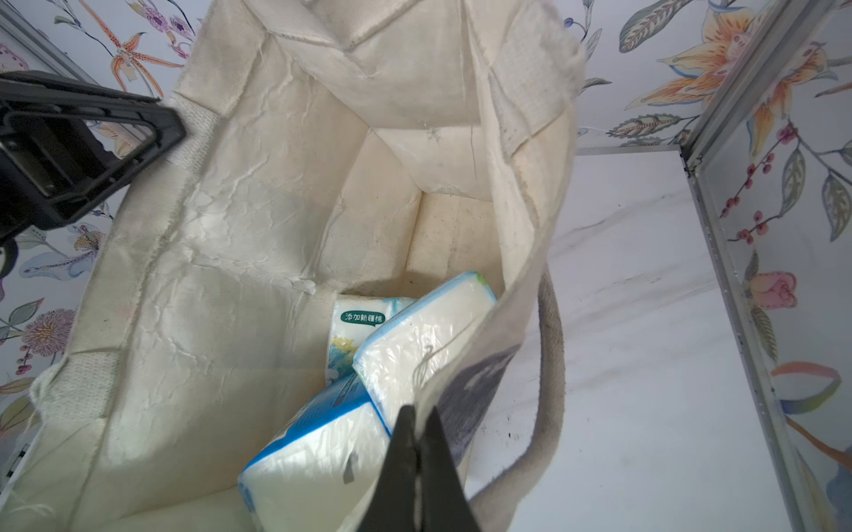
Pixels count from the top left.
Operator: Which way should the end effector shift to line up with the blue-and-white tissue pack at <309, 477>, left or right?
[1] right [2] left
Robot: [2]
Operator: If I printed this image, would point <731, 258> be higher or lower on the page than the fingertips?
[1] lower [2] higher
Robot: [2]
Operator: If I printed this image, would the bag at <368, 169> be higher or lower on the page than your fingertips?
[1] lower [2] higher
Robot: [2]
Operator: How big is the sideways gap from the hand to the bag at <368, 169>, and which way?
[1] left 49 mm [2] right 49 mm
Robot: [1]
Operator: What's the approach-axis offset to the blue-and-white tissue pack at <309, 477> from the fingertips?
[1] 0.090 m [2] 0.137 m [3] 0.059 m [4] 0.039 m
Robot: [4]
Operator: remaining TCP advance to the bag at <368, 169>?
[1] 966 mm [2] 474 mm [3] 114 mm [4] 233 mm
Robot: [4]
